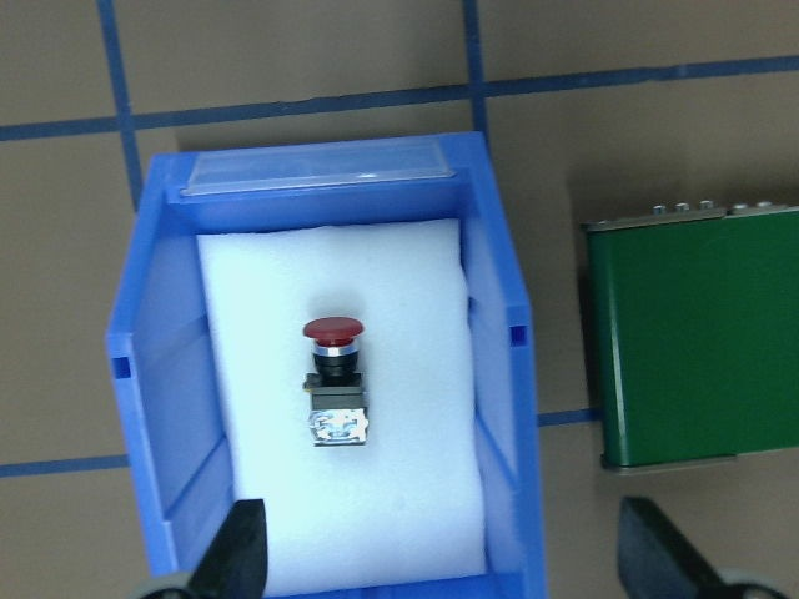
Prompt: Along the approach axis, how far is the red button near (333,331) ahead of the jaws? (Unit: cm)
Response: Around 19.2cm

Prompt: Horizontally speaking, is the red button near (333,331) right of the tool tip?
Response: No

Prompt: on the wrist cam picture how far up or down is the red button near (333,331) from where the fingers aim
(Unit: cm)
Response: 1.8cm up

